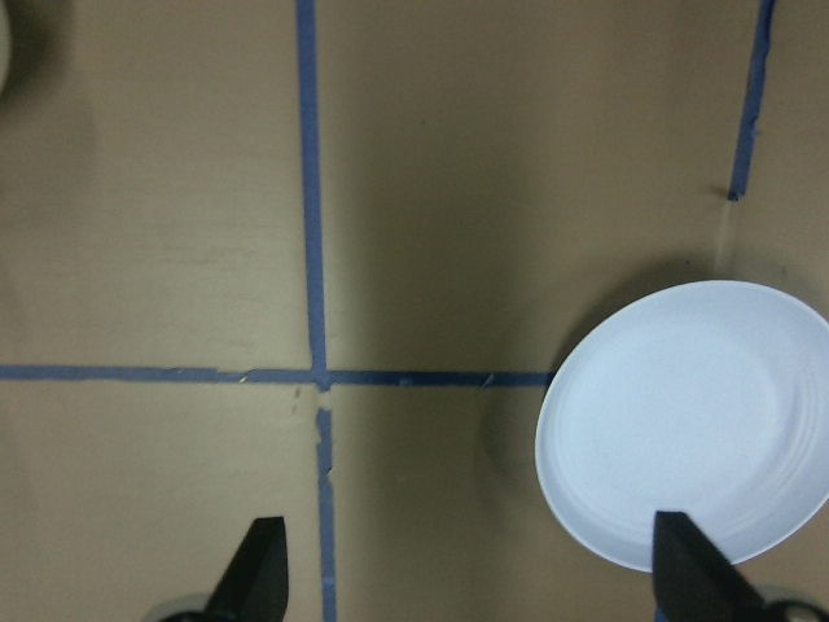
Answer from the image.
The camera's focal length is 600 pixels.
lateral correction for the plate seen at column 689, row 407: Right
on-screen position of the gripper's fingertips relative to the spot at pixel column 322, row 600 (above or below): Above
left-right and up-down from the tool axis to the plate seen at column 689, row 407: Right 6.8 inches, then down 1.3 inches
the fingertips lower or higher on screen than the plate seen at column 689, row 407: Lower
